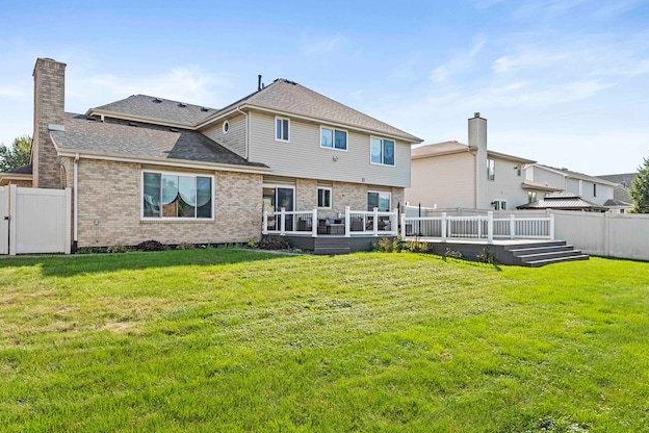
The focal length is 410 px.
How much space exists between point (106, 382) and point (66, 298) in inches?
136

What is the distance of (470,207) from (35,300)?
2487 cm

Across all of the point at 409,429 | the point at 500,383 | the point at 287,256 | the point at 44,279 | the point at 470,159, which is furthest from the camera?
the point at 470,159

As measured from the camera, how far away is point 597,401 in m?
4.01

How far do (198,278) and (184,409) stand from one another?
503 cm

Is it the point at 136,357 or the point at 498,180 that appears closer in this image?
the point at 136,357

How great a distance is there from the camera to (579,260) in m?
14.2

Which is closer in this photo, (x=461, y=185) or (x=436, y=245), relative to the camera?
(x=436, y=245)

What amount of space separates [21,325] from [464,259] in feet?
37.2

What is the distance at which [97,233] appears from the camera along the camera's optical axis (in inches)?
511

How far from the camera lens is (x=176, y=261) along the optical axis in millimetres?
10332

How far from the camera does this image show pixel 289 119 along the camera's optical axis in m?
18.5

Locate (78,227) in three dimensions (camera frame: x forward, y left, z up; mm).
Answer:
(12612, 7506, -333)

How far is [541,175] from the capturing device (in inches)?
1506

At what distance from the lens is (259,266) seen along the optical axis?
9.94 metres

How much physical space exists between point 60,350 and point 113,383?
4.14ft

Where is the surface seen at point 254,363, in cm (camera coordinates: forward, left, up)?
(456, 77, -162)

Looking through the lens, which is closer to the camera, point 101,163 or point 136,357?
point 136,357

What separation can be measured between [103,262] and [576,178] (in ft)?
138

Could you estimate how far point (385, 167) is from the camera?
2235 centimetres

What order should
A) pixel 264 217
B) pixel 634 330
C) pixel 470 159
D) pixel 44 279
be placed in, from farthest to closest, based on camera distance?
pixel 470 159 → pixel 264 217 → pixel 44 279 → pixel 634 330

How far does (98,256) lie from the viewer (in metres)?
11.2

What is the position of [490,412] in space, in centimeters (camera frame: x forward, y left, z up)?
(373, -149, -176)
